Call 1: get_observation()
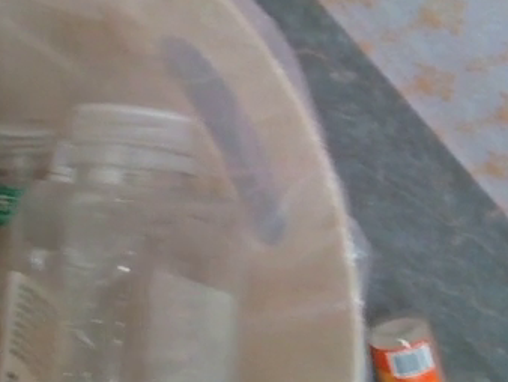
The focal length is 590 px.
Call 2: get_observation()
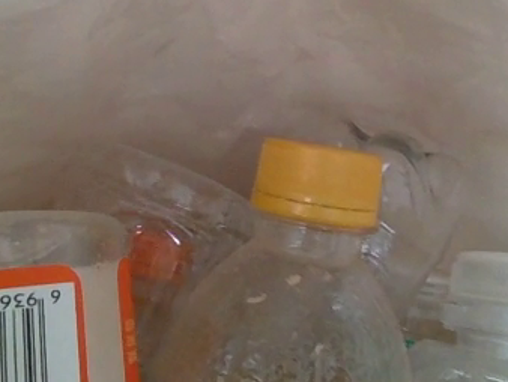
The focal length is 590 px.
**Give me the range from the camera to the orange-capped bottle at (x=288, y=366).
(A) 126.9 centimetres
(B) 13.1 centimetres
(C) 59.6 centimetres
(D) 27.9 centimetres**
(B) 13.1 centimetres

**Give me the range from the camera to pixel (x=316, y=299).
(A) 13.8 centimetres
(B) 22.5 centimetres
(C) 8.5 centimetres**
(A) 13.8 centimetres

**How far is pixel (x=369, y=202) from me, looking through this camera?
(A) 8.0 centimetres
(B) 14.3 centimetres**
(B) 14.3 centimetres

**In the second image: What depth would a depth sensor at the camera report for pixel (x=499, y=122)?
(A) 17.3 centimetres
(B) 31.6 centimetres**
(A) 17.3 centimetres

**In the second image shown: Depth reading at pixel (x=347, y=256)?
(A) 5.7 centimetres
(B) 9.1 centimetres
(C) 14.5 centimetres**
(C) 14.5 centimetres

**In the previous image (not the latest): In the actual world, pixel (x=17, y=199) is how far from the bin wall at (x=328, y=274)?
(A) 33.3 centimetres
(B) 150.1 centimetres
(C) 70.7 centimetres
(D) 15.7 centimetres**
(D) 15.7 centimetres

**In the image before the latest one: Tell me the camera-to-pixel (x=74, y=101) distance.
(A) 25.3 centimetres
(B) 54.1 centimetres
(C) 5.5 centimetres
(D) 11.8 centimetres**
(A) 25.3 centimetres

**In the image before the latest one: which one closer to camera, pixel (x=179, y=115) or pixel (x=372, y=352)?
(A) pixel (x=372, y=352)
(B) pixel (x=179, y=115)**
(B) pixel (x=179, y=115)

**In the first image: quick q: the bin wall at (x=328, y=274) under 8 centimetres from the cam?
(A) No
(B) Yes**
(A) No

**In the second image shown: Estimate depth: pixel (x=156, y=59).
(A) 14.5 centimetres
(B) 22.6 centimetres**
(A) 14.5 centimetres

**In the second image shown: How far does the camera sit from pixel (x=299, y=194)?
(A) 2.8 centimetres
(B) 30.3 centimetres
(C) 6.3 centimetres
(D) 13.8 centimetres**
(D) 13.8 centimetres

